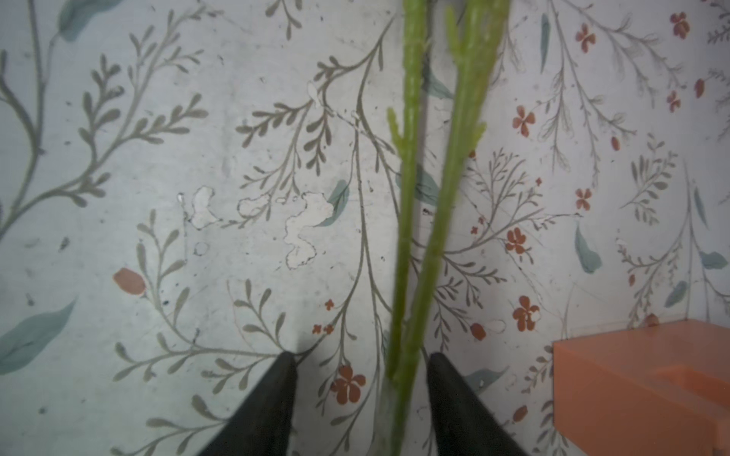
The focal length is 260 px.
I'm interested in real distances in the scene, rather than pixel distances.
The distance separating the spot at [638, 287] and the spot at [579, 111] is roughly 10.5 cm.
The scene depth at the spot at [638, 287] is 15.3 cm.
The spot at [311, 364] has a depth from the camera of 10.8 cm.
